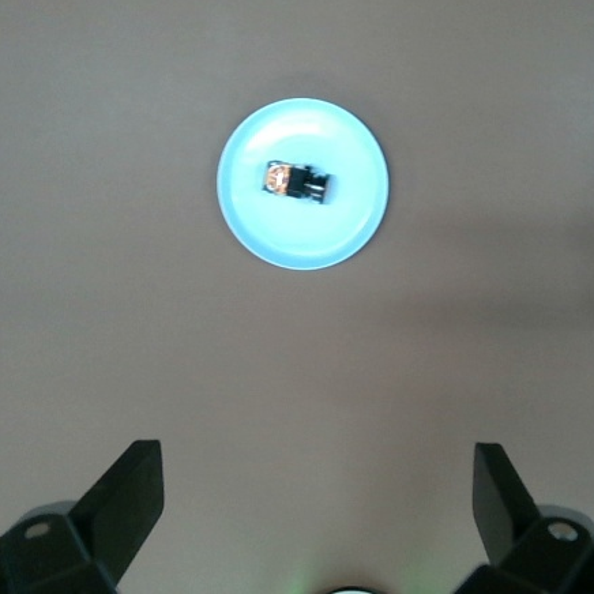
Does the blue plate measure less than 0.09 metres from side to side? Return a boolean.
false
